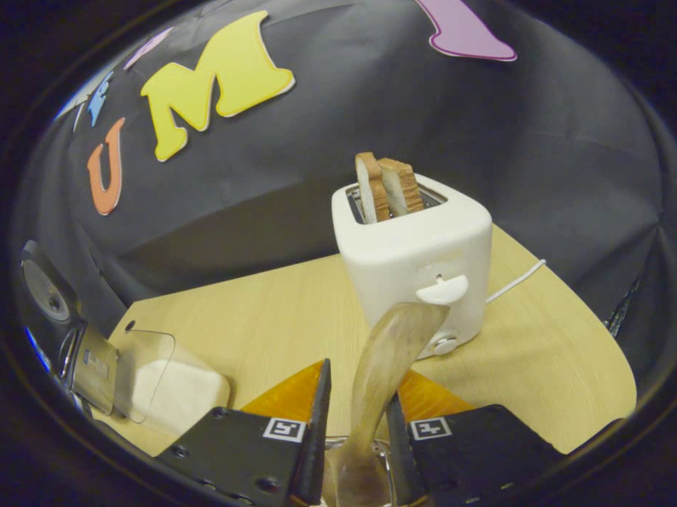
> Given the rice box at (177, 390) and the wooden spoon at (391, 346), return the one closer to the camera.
the wooden spoon
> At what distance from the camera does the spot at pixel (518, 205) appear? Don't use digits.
three hundred sixty-two millimetres
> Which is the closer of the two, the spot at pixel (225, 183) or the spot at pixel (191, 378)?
the spot at pixel (191, 378)
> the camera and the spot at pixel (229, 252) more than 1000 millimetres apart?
no
